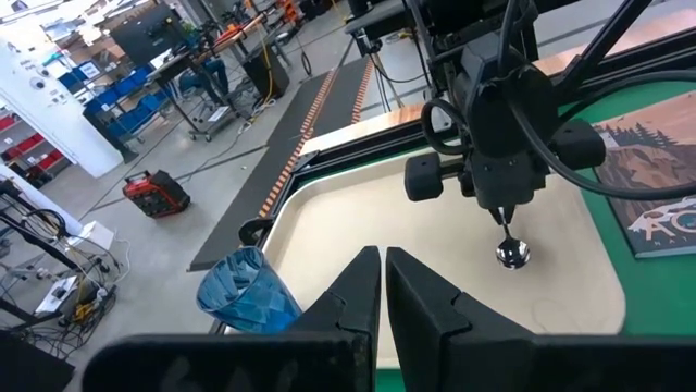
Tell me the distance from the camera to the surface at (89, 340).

Roughly 2.53 metres.

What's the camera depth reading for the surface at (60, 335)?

Roughly 2.68 metres.

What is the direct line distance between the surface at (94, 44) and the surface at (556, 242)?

Roughly 6.63 metres.

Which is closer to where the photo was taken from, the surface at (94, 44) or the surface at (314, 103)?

The surface at (314, 103).

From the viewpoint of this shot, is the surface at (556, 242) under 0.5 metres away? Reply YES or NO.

YES.

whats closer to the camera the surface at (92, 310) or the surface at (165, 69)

The surface at (92, 310).

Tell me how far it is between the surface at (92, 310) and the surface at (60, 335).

Roughly 0.28 metres.

